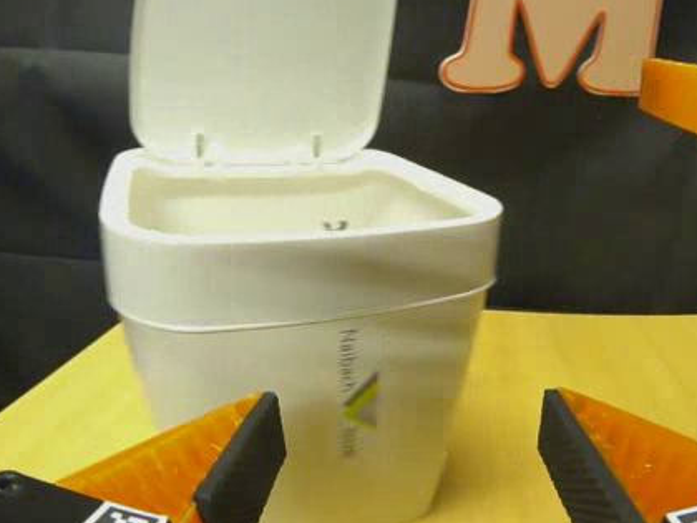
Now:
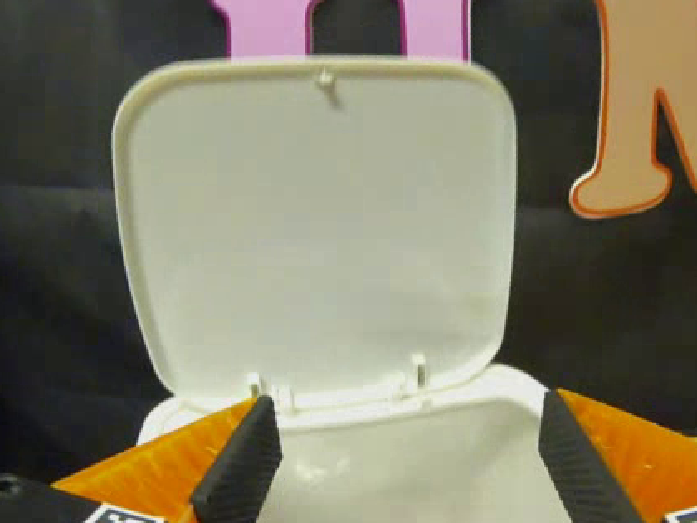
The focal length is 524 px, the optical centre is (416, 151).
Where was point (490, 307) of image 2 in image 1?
[369, 111]
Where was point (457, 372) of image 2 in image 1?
[342, 150]
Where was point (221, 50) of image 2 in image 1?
out of view
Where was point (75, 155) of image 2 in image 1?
[32, 20]
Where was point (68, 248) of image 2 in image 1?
[11, 102]
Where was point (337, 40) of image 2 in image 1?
out of view
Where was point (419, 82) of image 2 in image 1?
out of view
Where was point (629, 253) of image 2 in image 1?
[483, 129]
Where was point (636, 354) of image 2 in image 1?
hidden
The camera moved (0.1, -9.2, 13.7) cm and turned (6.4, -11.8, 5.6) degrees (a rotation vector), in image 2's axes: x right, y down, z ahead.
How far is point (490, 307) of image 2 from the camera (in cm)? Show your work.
Same point in image 1: (369, 111)
Lens distortion: too large to triangulate
Estimated depth ≈ 25.7 cm
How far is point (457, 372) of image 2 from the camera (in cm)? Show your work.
Same point in image 1: (342, 150)
Lens distortion: too large to triangulate
Estimated depth ≈ 25.9 cm
